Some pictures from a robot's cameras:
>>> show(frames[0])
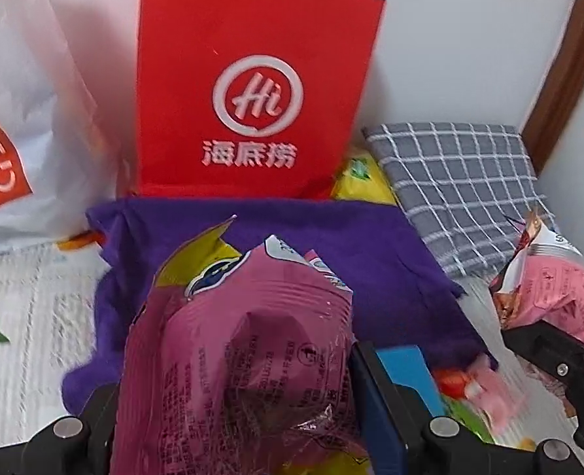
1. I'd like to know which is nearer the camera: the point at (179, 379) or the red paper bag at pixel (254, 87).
point at (179, 379)
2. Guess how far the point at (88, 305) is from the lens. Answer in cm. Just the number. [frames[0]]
32.6
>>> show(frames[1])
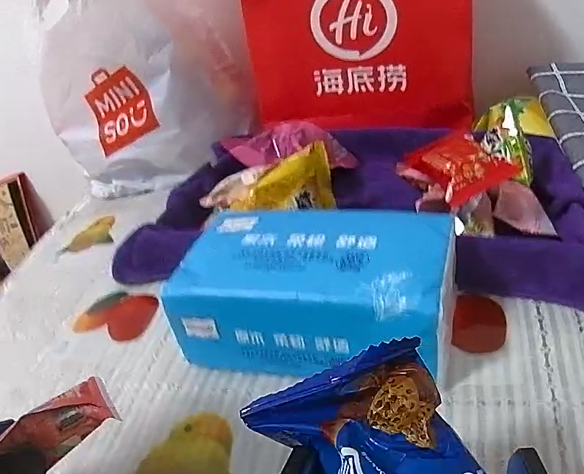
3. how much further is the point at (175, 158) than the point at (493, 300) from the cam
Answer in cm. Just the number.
25.4
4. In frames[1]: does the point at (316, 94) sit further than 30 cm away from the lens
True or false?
true
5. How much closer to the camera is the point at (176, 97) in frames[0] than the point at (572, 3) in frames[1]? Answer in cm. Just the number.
7.6
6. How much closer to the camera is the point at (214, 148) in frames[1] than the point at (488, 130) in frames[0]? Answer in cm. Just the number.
9.5
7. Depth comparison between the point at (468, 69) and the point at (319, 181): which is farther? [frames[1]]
point at (468, 69)
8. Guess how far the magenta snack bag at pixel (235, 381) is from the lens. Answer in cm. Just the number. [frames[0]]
8.8
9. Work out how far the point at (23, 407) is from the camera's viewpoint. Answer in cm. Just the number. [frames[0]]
24.0
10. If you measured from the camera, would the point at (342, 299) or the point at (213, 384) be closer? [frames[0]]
point at (213, 384)
